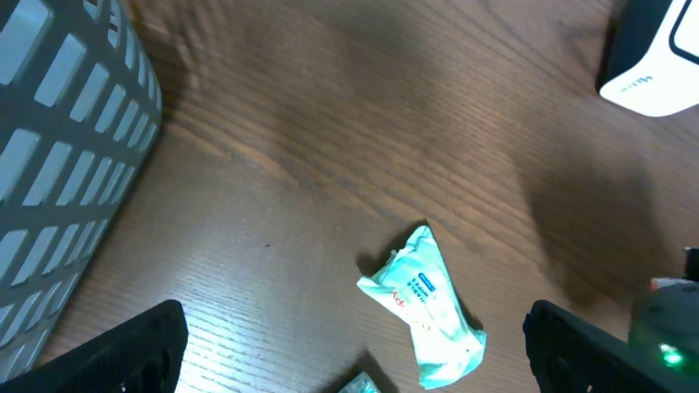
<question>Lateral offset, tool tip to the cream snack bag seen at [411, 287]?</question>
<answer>Approximately 4.6 cm right.</answer>
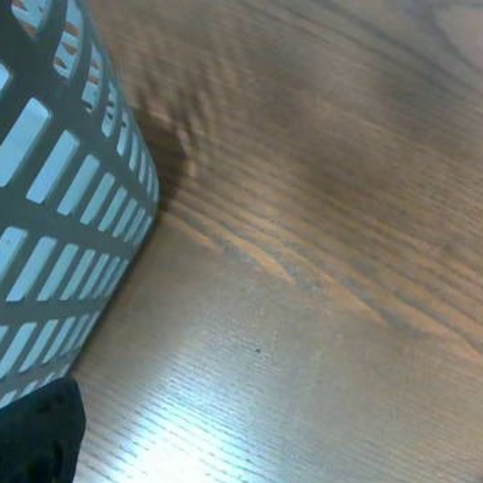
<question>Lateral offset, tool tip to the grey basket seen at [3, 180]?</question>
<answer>Approximately 8.1 cm left.</answer>
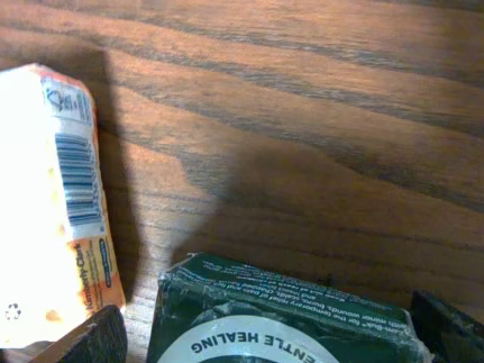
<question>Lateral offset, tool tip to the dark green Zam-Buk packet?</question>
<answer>Approximately 0.2 cm right.</answer>
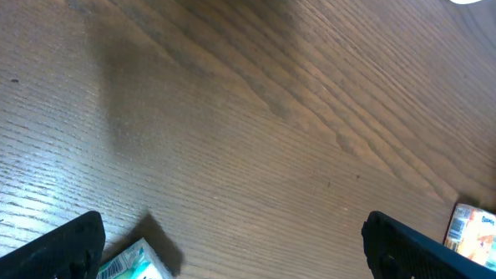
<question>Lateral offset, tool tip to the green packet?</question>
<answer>Approximately 6.0 cm left.</answer>
